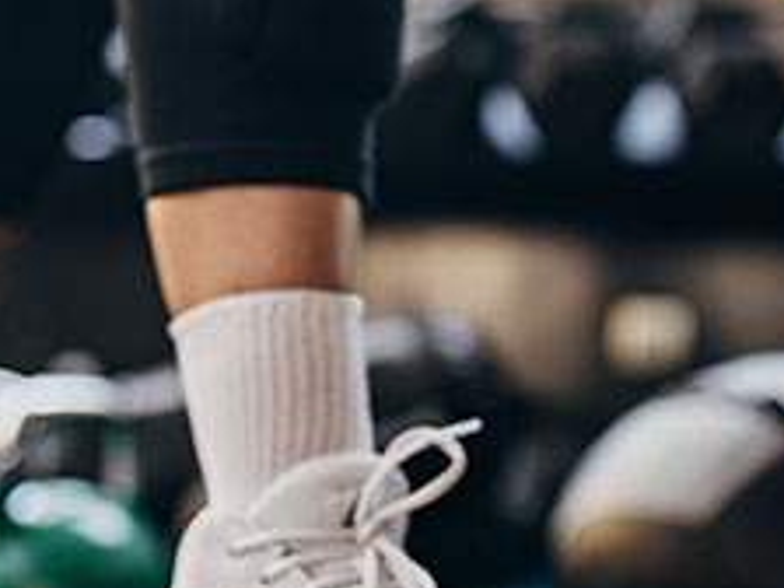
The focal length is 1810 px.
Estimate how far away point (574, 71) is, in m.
2.615
